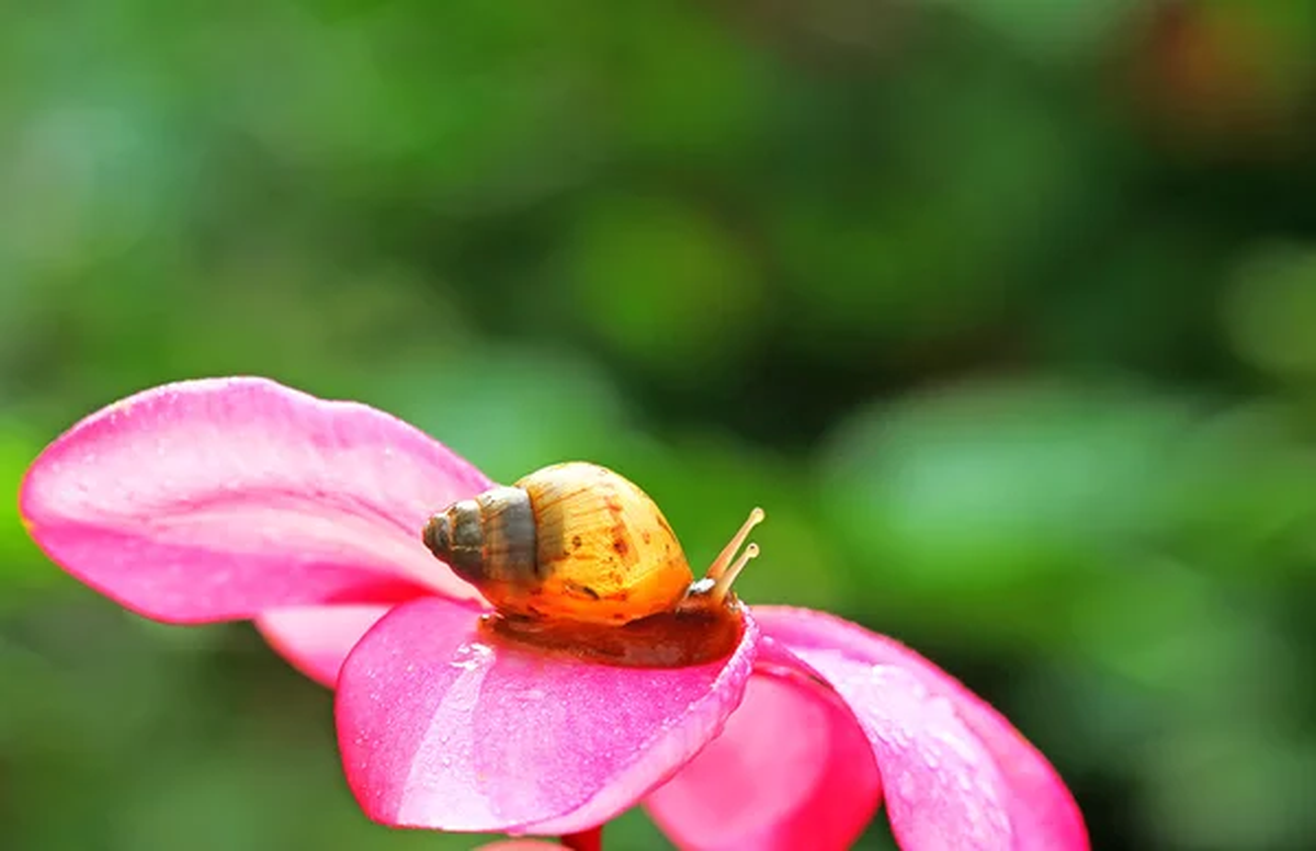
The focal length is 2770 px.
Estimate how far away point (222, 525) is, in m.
0.241
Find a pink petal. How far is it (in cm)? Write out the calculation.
Pixel: (244, 501)
Edges: (20, 496), (481, 488)
Apparent span = √((481 − 20)² + (496 − 488)²) = 461 px
Real span ≈ 3.9 cm
Depth = focal length × real span ÷ apparent span = 2770 × 3.9 ÷ 461 = 23.4 cm
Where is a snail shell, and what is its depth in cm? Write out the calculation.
Pixel: (566, 547)
Edges: (426, 527), (689, 566)
Apparent span = √((689 − 426)² + (566 − 527)²) = 266 px
Real span ≈ 2.1 cm
Depth = focal length × real span ÷ apparent span = 2770 × 2.1 ÷ 266 = 21.9 cm
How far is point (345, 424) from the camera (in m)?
0.230
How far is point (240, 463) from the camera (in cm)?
22.9
